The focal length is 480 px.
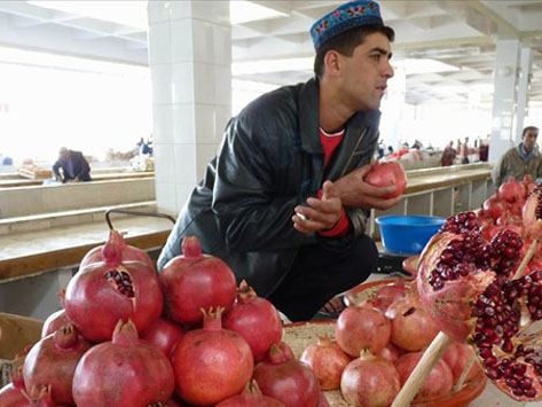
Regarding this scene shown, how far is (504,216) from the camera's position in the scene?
201cm

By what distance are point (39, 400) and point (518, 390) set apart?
2.10ft

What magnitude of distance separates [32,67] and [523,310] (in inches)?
622

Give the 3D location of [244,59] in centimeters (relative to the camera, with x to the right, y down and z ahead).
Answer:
(-75, -416, 1388)

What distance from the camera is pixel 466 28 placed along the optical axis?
1034 centimetres

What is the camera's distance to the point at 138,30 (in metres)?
11.4

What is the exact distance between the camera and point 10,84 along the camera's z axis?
1416 cm

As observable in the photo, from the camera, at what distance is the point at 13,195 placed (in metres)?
5.51

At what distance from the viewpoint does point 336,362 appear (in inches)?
46.4

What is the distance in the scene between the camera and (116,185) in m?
6.49

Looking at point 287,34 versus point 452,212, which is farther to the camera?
point 287,34

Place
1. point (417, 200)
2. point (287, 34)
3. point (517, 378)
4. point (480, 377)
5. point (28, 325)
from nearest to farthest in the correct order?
point (517, 378) < point (480, 377) < point (28, 325) < point (417, 200) < point (287, 34)

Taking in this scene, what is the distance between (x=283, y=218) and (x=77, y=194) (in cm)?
504

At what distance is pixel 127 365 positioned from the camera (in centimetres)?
63

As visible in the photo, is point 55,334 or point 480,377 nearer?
point 55,334

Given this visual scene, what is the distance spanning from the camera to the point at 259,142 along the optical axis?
1790 mm

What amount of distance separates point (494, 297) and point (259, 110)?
52.3 inches

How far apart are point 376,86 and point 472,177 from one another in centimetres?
719

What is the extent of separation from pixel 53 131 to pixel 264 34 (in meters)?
8.35

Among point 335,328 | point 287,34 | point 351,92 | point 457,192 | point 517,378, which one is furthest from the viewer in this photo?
point 287,34

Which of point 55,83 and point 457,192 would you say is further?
point 55,83

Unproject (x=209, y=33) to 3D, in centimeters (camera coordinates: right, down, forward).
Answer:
(-48, -133, 380)

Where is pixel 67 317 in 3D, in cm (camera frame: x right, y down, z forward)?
(-33, 18, 78)
